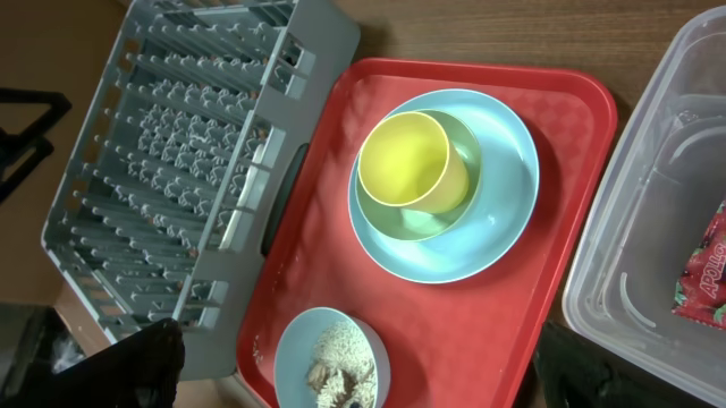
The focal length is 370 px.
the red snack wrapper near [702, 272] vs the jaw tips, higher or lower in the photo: Higher
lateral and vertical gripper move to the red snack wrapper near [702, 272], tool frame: Right: 21.5 centimetres, down: 6.4 centimetres
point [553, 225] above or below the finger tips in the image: Above
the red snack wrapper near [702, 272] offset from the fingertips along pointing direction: 12.0 centimetres
